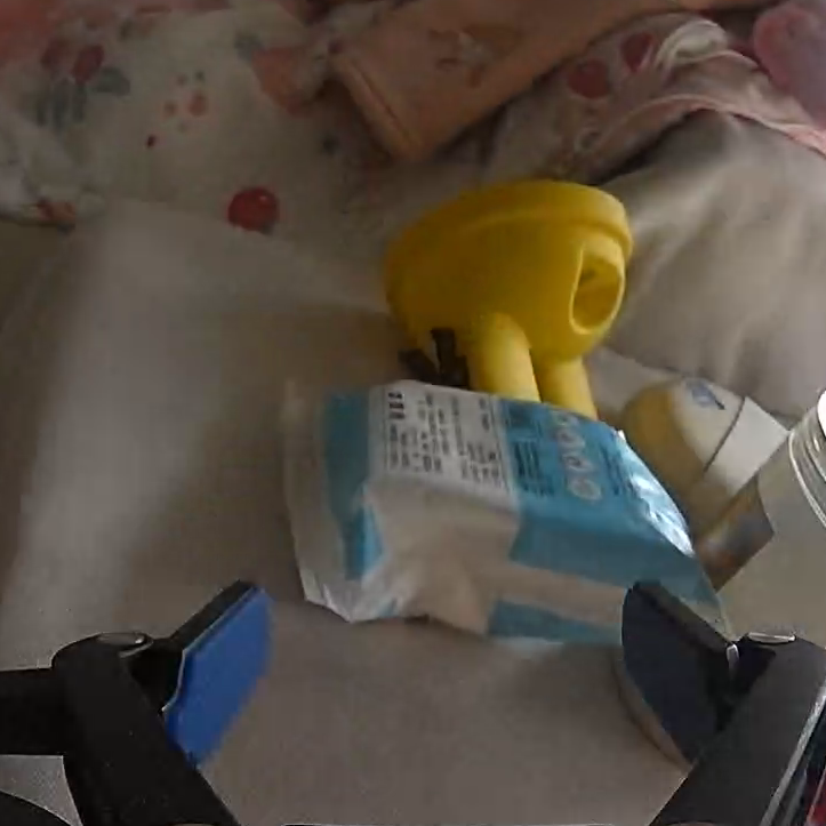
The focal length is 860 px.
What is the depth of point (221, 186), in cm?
40.4
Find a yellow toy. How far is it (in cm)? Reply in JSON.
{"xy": [520, 266], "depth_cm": 27.2}
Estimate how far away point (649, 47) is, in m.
0.355
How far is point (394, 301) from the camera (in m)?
0.296
